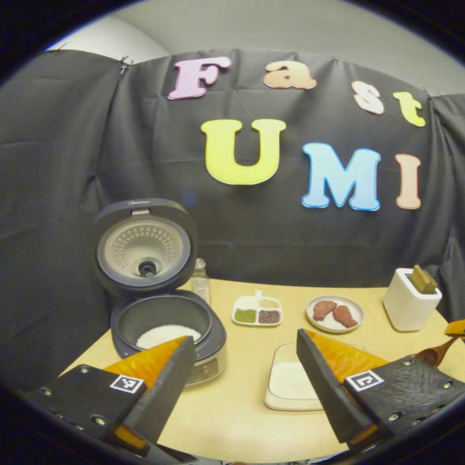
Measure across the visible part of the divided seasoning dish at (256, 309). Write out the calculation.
True span ≈ 17.3 cm
Opposite edges: (233, 308), (281, 308)
Span in pixels = 281 - 233 = 48 px
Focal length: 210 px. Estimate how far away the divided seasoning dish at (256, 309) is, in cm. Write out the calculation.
Distance from the camera = focal length · true span / span in pixels = 210 · 17.3 / 48 = 75.7 cm
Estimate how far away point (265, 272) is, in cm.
97.6
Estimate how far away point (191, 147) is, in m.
0.806
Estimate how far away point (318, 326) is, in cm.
59.1
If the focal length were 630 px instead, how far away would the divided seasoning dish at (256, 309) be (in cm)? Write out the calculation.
Distance from the camera = focal length · true span / span in pixels = 630 · 17.3 / 48 = 227.1 cm
